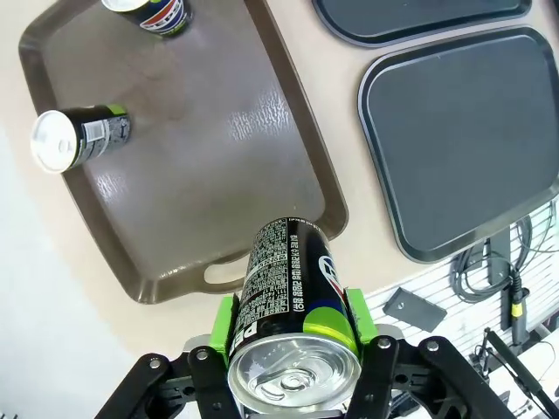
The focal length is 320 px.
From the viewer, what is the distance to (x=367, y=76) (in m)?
0.312

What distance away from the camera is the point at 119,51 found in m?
0.288

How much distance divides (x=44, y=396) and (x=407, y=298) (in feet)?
2.780

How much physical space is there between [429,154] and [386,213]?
89mm

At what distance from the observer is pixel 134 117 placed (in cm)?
31.4

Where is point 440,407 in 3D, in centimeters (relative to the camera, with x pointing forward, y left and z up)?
(8.0, -5.2, -6.3)

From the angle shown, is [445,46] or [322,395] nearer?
[322,395]

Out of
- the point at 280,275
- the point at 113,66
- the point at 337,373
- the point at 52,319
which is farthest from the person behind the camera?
the point at 52,319

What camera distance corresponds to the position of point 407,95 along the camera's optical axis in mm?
324

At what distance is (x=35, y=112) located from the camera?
0.984ft

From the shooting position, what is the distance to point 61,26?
0.878ft

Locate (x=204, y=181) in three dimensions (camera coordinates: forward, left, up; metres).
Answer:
(0.344, 0.083, 0.037)

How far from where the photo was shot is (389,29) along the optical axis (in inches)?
11.70

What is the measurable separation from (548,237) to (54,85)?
3.312 feet

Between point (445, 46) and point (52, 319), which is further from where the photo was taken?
point (52, 319)

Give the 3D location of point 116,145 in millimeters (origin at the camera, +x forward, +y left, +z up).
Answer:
(299, 172, 72)

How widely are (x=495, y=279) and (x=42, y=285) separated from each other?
887mm

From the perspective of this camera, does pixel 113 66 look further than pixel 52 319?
No

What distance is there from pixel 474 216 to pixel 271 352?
0.393 meters

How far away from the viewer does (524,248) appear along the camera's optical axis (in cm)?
58.4

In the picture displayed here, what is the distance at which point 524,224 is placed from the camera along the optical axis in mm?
564

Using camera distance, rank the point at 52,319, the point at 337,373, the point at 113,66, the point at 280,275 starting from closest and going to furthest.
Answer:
the point at 337,373
the point at 280,275
the point at 113,66
the point at 52,319

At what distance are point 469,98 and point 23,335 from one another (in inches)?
32.00
